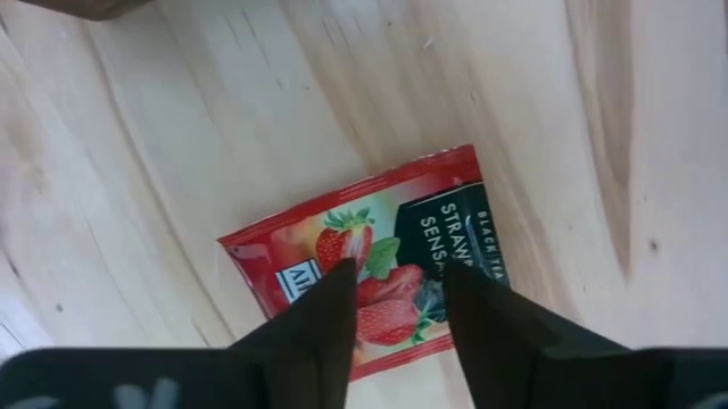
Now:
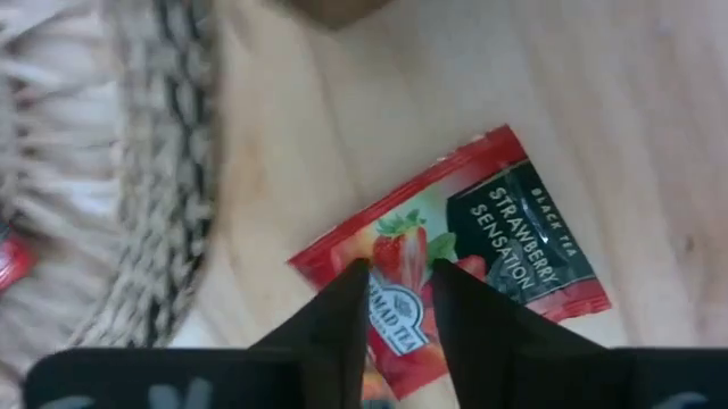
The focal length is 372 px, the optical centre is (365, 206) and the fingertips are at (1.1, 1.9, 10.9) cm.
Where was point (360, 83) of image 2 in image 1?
[144, 79]
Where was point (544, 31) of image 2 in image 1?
[321, 36]
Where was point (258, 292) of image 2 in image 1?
[49, 304]
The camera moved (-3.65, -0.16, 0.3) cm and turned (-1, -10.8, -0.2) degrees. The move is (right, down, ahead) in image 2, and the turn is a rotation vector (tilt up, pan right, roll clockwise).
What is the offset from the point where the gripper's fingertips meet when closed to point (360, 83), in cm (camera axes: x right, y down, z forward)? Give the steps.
Same point in image 1: (144, 79)
Lens distortion: small
Corrected for the turn = (144, 79) rotated by (1, 10.8, 0.2) degrees = (230, 82)
Shift in x = 230 - 360 = -130 px
Pixels from centre = 230 - 365 = -135 px
Depth = (focal length * move right - pixels from centre * move ahead) / shift = (372 * (-3.65) - (-135) * 0.3) / (-130) = (-1357.8 - (-40.5)) / (-130) = -1317.3 / (-130) = 10.1 cm
Right of the camera = (x - centre x) * depth / focal length = (360 - 365) * 10.1 / 372 = -0.1 cm
Down from the camera = (y - centre y) * depth / focal length = (83 - 206) * 10.1 / 372 = -3.3 cm
From the fingertips = (right, down, depth) - fingertips = (-0.1, -3.3, 10.1) - (1.1, 1.9, 10.9) = (-1.2, -5.2, -0.8) cm
Between the fingers? no
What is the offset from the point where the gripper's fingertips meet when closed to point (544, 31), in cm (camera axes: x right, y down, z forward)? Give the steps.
Same point in image 1: (321, 36)
Lens distortion: small
Corrected for the turn = (321, 36) rotated by (1, 10.8, 0.2) degrees = (392, 29)
Shift in x = 392 - 544 = -152 px
Pixels from centre = 392 - 365 = 27 px
Depth = (focal length * move right - pixels from centre * move ahead) / shift = (372 * (-3.65) - 27 * 0.3) / (-152) = (-1357.8 - 8.1) / (-152) = -1365.9 / (-152) = 9.0 cm
Right of the camera = (x - centre x) * depth / focal length = (544 - 365) * 9.0 / 372 = 4.3 cm
Down from the camera = (y - centre y) * depth / focal length = (31 - 206) * 9.0 / 372 = -4.2 cm
From the fingertips = (right, down, depth) - fingertips = (4.3, -4.2, 9.0) - (1.1, 1.9, 10.9) = (3.2, -6.1, -1.9) cm
Between the fingers? no
